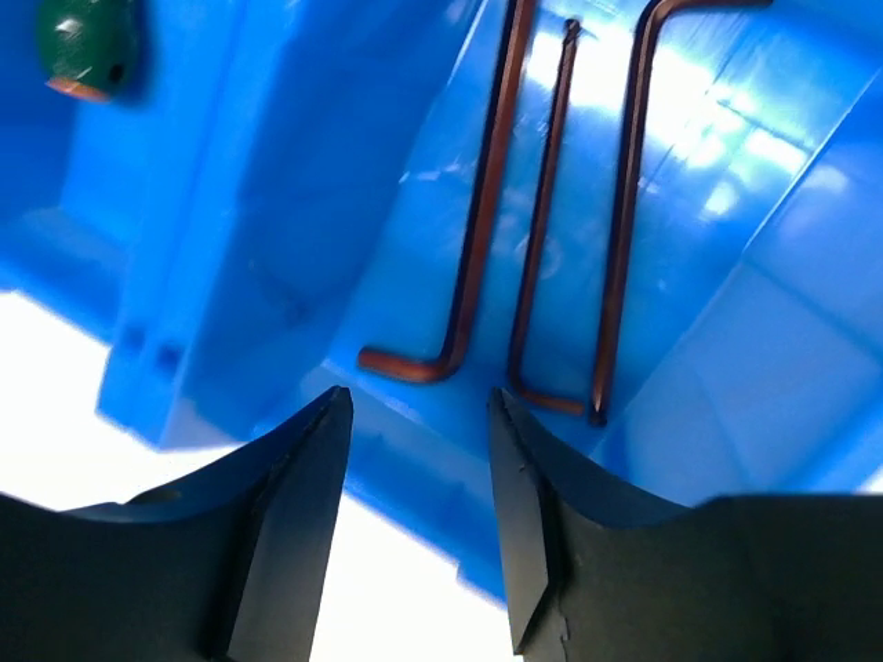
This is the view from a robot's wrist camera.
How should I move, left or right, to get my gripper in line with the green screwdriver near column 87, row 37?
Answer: left
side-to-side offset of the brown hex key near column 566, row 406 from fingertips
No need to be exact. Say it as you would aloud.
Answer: right six centimetres
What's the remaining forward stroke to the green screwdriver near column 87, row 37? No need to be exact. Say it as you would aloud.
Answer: thirteen centimetres
